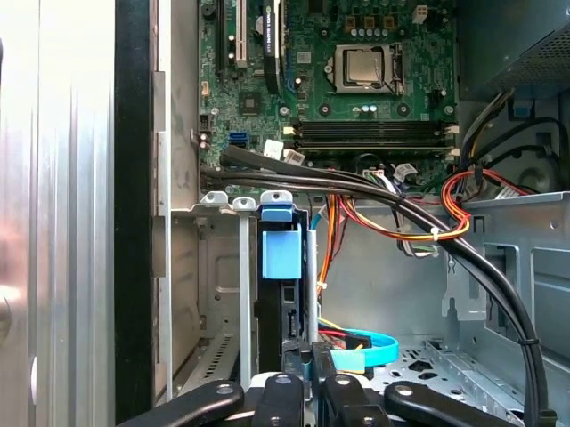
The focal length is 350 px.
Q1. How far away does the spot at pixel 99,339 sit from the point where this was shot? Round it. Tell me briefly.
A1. It's 0.35m away.

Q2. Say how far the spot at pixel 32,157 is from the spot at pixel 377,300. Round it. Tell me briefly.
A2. I get 0.38m.

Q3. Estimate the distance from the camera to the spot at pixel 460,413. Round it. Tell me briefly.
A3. It's roughly 0.09m from the lens.

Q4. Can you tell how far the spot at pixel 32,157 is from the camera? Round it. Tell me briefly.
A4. Around 0.35m.

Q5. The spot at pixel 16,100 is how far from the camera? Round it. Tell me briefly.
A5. Estimated at 0.35m.

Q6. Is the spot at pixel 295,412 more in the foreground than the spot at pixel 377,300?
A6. yes

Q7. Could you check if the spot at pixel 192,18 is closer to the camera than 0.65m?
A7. yes

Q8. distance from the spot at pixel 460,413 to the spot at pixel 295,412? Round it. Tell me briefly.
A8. My estimate is 0.04m.

